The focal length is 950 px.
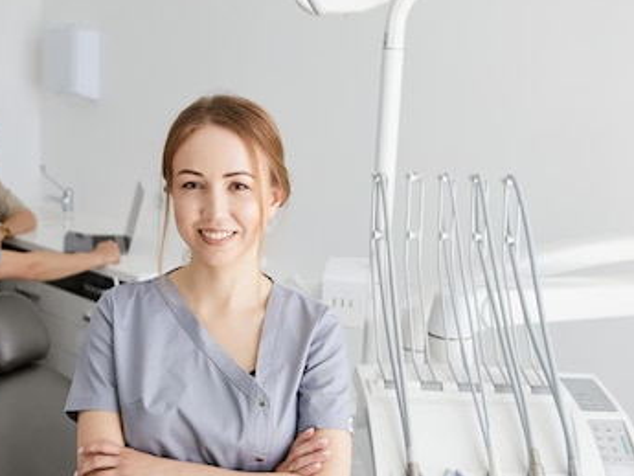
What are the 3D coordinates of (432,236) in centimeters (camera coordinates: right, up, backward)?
(35, 1, -298)

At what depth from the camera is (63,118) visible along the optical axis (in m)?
4.42

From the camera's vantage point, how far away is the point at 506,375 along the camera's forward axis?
5.02ft

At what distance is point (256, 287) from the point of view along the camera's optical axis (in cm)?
144

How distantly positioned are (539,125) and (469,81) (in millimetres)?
263

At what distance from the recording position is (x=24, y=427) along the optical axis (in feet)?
6.51

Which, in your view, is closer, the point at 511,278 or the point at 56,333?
the point at 511,278

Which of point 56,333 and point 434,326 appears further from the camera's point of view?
point 56,333

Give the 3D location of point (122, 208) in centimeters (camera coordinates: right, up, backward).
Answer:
(-86, 13, -416)

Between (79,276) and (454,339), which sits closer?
(454,339)

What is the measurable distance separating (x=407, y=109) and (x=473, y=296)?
1512 millimetres

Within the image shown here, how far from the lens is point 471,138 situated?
2.83m

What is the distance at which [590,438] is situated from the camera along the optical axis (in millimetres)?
1428

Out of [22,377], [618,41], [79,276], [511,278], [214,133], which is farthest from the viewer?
[79,276]

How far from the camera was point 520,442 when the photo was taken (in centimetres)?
141

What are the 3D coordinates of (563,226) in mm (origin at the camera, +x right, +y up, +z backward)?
(657, 31, -2634)

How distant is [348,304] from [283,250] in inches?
49.8

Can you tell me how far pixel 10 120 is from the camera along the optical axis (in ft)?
14.5

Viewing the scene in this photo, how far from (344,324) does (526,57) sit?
40.4 inches

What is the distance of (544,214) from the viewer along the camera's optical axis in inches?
105

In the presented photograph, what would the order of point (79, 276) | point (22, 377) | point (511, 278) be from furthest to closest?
point (79, 276), point (22, 377), point (511, 278)

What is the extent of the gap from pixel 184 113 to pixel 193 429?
18.0 inches

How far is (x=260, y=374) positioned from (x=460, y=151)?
1.63 metres
